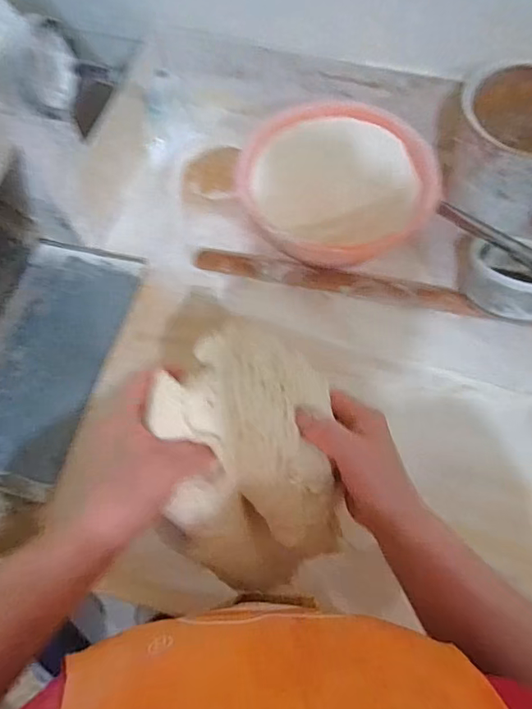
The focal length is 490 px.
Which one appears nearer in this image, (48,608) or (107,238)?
(48,608)

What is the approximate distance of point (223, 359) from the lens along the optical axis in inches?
16.00

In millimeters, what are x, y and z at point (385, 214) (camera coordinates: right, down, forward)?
(174, -204, 720)

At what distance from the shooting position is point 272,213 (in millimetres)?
752

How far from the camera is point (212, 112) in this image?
32.55 inches

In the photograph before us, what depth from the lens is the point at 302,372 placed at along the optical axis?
411 millimetres

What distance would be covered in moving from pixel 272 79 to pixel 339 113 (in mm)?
156

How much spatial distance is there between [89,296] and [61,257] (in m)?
0.08

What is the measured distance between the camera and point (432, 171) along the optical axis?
0.68 meters

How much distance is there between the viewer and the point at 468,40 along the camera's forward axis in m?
0.67

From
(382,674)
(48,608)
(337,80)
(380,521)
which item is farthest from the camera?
(337,80)

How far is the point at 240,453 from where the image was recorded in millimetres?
373

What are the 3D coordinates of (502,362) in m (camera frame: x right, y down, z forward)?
(0.316, 0.010, 0.660)

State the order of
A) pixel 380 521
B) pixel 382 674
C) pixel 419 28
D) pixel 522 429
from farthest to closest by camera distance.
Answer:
pixel 419 28, pixel 522 429, pixel 380 521, pixel 382 674

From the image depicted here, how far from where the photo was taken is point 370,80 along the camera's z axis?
0.74 m

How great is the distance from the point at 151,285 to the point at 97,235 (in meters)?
0.12

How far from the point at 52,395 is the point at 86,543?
0.39 meters

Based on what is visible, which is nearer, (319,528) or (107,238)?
(319,528)

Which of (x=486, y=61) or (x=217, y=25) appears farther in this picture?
(x=217, y=25)

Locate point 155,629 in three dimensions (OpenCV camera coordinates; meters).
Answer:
(-0.071, 0.177, 0.318)

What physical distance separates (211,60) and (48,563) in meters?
0.77

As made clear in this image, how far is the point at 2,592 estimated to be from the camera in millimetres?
305

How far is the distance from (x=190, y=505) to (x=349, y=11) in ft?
2.35
